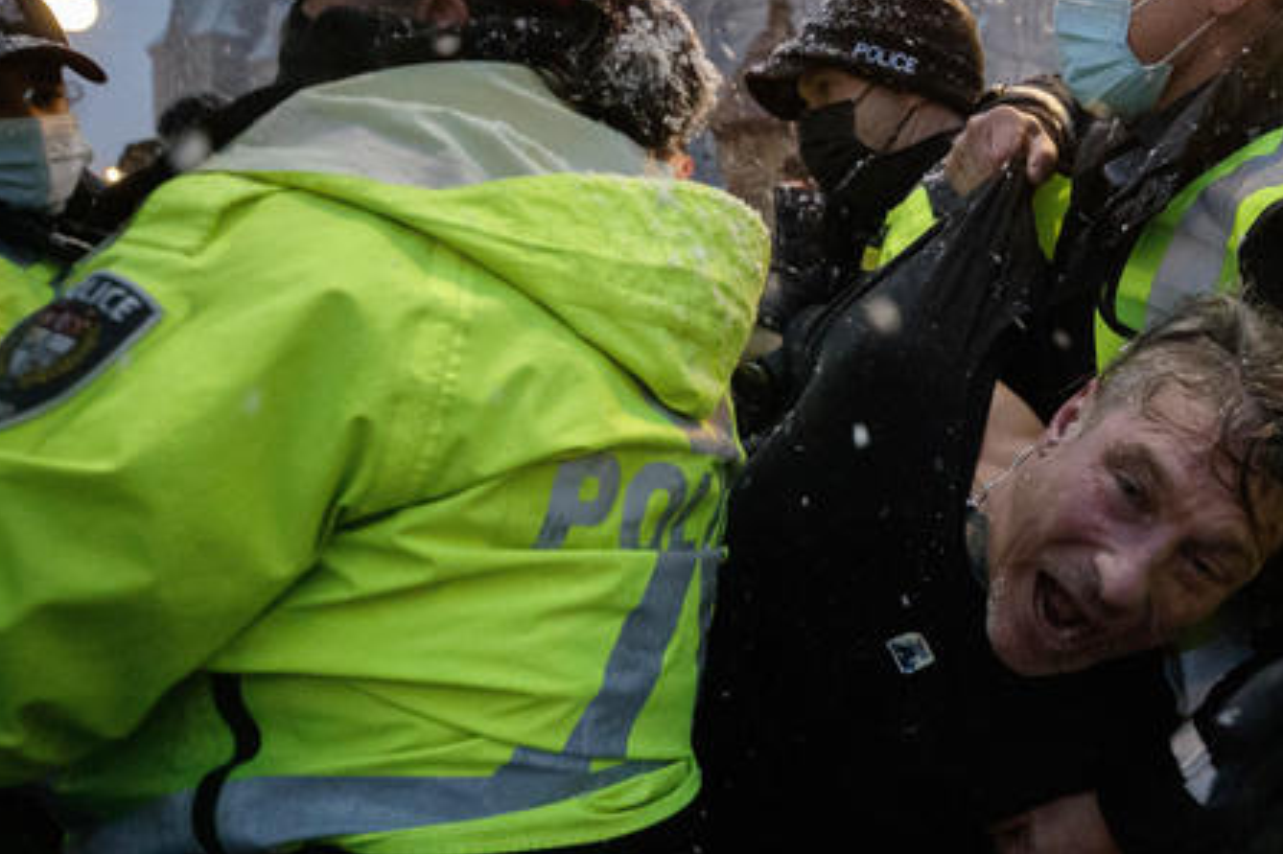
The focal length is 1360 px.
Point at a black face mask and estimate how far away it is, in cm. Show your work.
Location: (355, 44)
Opposite edges: (280, 47), (458, 38)
Span in pixels = √((458 - 280)² + (47 - 38)²) = 178 px
Actual span ≈ 11.9 cm
Distance = focal length · actual span / span in pixels = 1360 · 11.9 / 178 = 90.9 cm
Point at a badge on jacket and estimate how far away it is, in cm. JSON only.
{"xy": [56, 352], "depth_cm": 70.3}
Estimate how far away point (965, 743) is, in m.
1.009
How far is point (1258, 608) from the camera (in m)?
1.018
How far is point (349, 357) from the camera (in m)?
0.722
